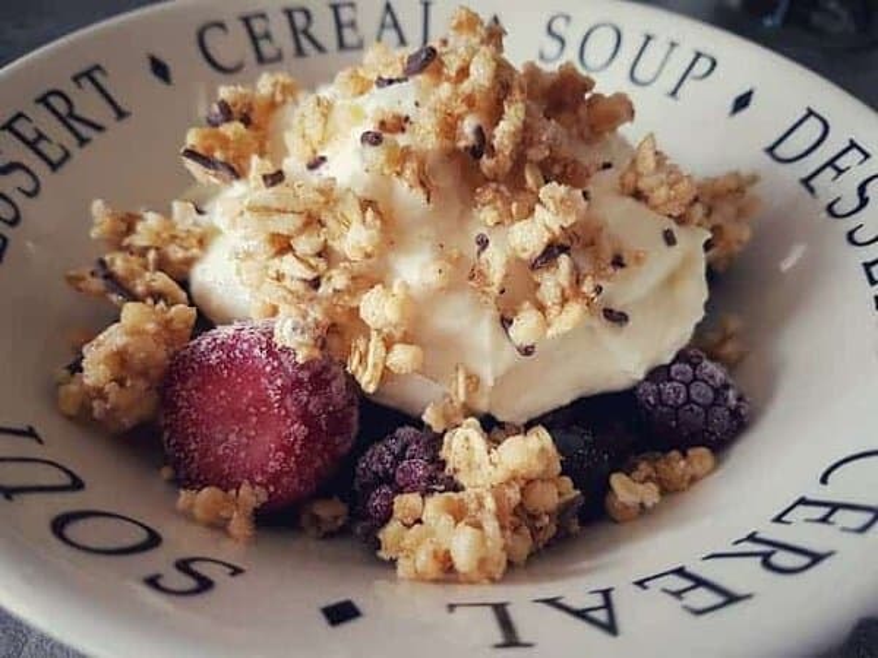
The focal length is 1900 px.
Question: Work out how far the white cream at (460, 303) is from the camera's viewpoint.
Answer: 266 millimetres

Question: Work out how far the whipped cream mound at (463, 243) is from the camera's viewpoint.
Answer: 269 millimetres

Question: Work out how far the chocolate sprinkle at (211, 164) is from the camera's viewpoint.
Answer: 285 millimetres

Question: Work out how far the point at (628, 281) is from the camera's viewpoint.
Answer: 275 millimetres

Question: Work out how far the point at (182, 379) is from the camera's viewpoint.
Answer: 267 millimetres

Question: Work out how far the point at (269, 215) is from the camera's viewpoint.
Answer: 265 millimetres

